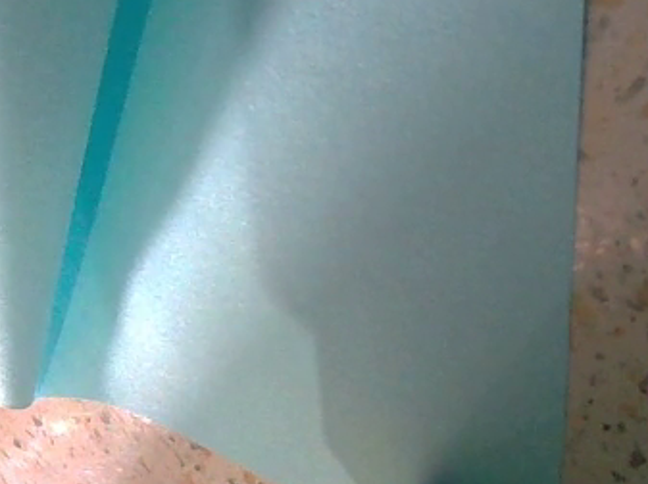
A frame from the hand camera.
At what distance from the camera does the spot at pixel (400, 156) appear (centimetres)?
7.5 centimetres.
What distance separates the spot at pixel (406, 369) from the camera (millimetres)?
85 millimetres.
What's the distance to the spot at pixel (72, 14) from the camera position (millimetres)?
80 millimetres.
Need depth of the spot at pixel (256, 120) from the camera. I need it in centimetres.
8.7 centimetres.
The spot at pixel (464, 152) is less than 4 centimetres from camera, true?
No.
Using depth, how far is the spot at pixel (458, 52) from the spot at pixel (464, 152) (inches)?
0.4 inches.
